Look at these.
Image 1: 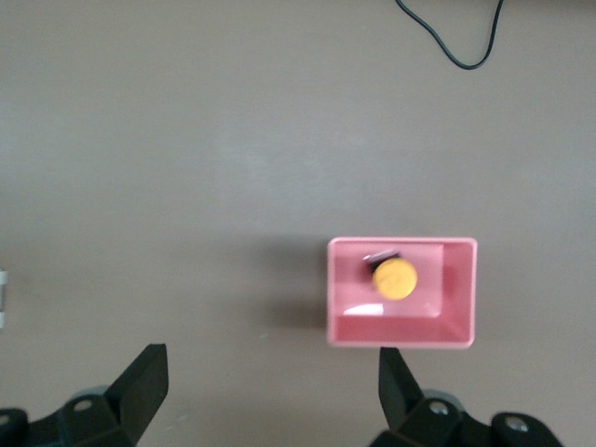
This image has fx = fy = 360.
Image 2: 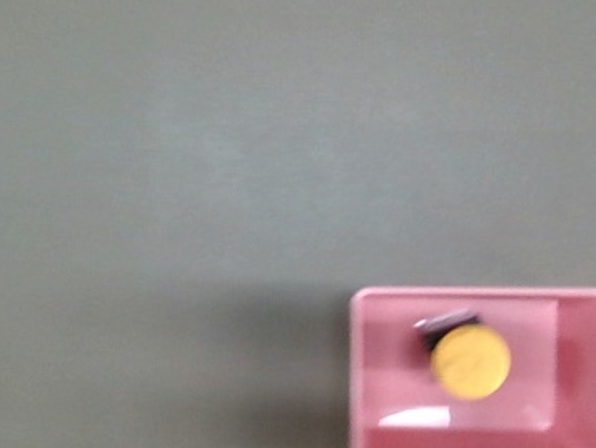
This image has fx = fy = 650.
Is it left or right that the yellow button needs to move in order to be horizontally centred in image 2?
left
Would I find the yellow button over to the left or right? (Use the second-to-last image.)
right
